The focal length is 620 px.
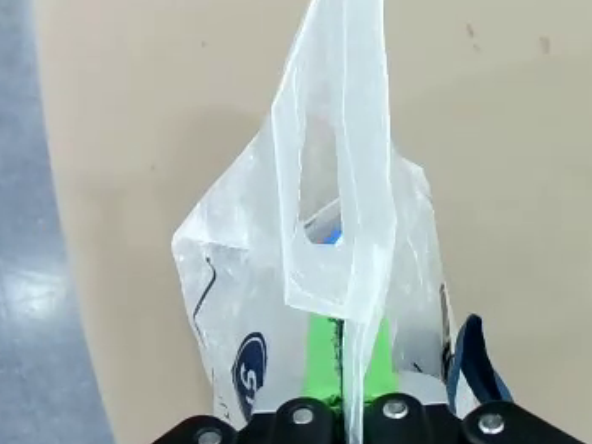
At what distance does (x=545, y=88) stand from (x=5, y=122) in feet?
4.328

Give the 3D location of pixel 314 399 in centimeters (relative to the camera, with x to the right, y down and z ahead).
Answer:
(0.3, 3.3, 11.0)

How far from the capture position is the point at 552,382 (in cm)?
42.8

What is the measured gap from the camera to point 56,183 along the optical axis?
439 millimetres

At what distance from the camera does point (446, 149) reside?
16.80 inches

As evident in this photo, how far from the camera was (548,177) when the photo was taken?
16.72 inches

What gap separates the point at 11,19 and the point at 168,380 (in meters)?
1.285

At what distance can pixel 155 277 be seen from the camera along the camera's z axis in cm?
43.7

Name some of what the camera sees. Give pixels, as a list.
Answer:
- bag [238, 287]

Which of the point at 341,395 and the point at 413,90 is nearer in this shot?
the point at 341,395

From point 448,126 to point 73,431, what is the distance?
1309mm

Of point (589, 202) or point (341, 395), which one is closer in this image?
point (341, 395)

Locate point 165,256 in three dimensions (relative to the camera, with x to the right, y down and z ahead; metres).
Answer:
(-0.094, 0.025, 0.436)

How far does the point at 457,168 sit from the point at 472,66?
76mm

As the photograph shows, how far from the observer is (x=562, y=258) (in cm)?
42.6

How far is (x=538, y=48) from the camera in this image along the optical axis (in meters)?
0.422

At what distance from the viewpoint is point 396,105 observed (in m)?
0.427
